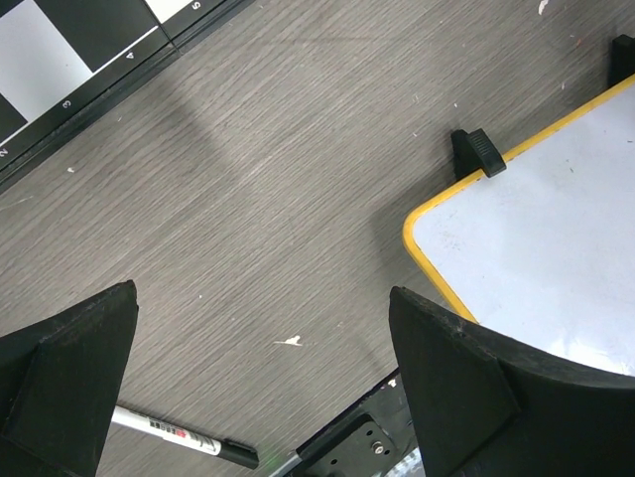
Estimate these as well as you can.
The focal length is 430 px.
### Where is the whiteboard at (548, 243) left-right relative to the gripper fingers, and how far?
17.6 cm right

### quick check: the marker at (226, 449) left or right of the tool tip
left

### In the direction the gripper is pointing, how far off is the whiteboard at (548, 243)?
8.6 cm

### How much more forward travel do the fingers need to be level with the marker at (226, 449)?
0.5 cm

